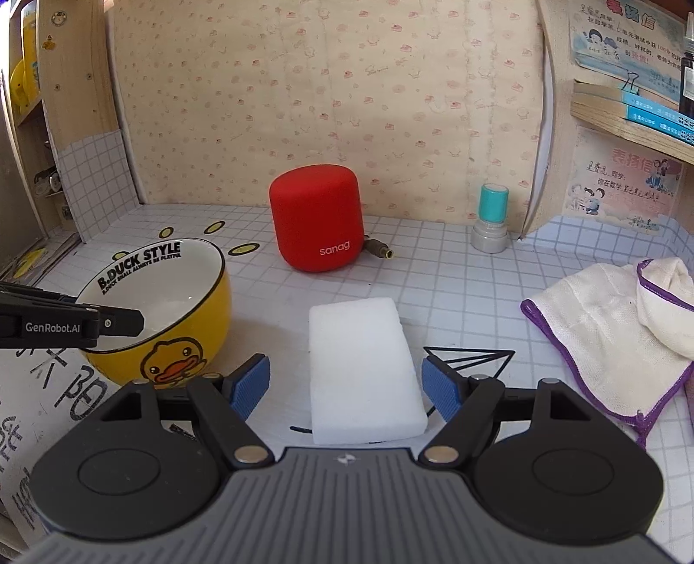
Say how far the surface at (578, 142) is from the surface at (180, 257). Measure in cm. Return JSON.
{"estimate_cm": 36.2}
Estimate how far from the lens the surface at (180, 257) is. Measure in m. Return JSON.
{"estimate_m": 0.221}
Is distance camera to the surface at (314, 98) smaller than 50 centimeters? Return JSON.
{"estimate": true}
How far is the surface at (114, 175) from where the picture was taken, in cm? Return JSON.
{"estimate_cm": 42.2}
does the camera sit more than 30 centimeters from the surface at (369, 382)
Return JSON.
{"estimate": false}
